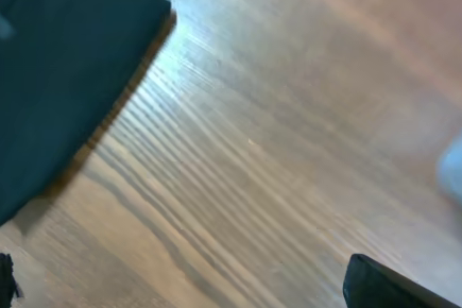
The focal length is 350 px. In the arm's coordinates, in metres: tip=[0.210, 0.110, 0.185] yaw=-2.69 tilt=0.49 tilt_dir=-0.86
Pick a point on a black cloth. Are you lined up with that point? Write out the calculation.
Black cloth: pixel (21, 80)
Spot straight below the gripper: (211, 195)
Offset right in the picture: about -0.146 m
Offset up in the picture: about 0.089 m
Picture right, in the arm's axes = (cos(yaw), sin(yaw)) = (cos(-2.69), sin(-2.69)) = (-0.900, -0.436)
Picture up, in the arm's axes = (-sin(yaw), cos(yaw)) = (0.436, -0.900)
Move = offset right * picture right + offset up * picture up = -0.146 * (-0.900, -0.436) + 0.089 * (0.436, -0.900) = (0.170, -0.016) m
Goal = tip + move = (0.210, 0.110) + (0.170, -0.016) = (0.380, 0.094) m
Distance to move = sqrt(0.170^2 + (-0.016)^2) = 0.171 m
Lined up (within 0.02 m)? 0.171 >= 0.02, so no
